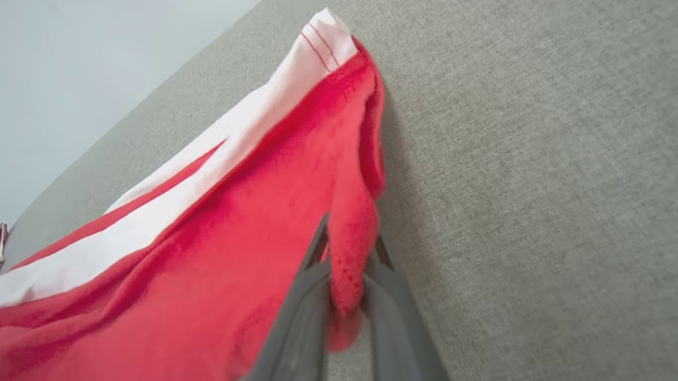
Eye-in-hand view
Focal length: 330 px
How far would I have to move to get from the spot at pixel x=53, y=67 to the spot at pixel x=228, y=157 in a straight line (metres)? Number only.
0.572
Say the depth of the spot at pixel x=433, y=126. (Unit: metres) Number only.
0.127
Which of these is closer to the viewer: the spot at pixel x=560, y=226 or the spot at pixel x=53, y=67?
spot at pixel x=560, y=226
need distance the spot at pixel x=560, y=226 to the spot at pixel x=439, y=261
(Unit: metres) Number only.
0.038
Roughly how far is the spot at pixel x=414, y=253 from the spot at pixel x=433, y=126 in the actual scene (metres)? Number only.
0.051
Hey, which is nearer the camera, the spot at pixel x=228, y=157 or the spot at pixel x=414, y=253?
spot at pixel x=414, y=253
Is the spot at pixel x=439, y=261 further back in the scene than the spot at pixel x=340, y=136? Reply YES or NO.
NO
